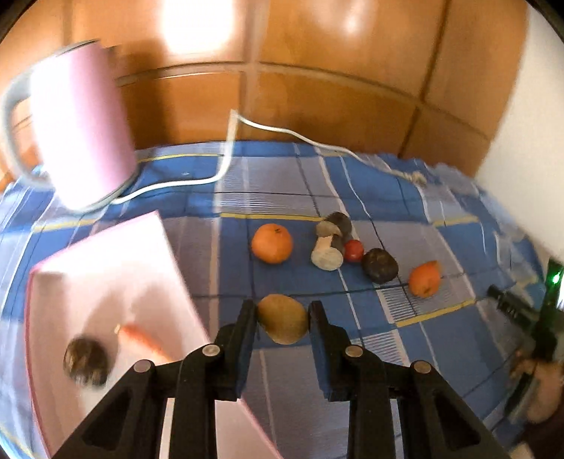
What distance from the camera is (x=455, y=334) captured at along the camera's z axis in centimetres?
19.5

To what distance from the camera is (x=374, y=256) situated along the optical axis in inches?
9.39

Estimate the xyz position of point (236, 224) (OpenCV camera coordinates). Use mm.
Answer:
(-53, -6, 267)

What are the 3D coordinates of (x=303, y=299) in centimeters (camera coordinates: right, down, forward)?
(2.1, 6.6, 21.3)

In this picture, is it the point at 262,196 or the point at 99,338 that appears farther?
the point at 262,196

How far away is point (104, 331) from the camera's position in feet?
0.49

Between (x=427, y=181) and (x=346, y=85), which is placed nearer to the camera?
(x=346, y=85)

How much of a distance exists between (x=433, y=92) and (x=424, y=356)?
1.809 feet

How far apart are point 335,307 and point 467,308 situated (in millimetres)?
204

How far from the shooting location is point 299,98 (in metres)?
0.40

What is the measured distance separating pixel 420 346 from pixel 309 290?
138 mm

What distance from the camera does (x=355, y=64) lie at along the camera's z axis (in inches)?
13.71

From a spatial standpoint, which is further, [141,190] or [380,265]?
[141,190]

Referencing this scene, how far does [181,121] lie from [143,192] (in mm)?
186

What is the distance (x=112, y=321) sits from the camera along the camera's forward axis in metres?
0.16

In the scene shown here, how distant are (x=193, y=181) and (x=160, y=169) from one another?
0.08 metres

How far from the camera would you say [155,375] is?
58mm

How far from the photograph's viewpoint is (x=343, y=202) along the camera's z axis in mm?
332

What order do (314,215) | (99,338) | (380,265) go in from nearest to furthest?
(99,338) < (380,265) < (314,215)

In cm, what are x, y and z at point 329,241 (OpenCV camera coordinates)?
(4.8, 1.2, 23.2)

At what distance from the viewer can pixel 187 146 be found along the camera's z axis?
1.253 ft

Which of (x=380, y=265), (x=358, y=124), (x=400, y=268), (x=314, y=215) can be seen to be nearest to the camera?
(x=380, y=265)

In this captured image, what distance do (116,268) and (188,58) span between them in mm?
361
